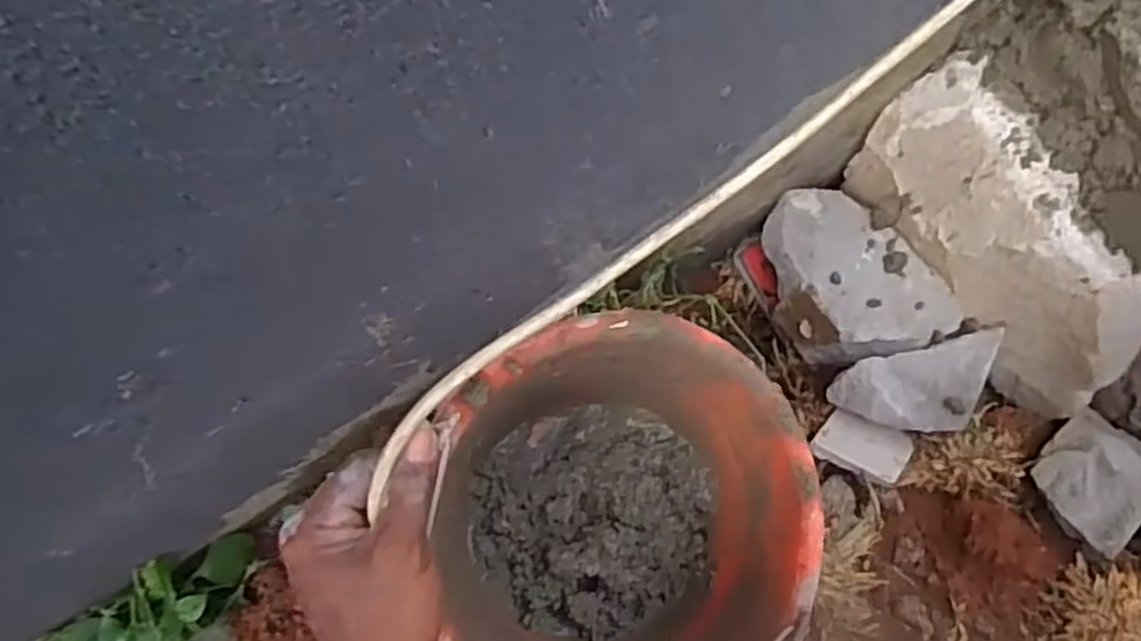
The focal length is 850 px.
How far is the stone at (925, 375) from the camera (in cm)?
71.6
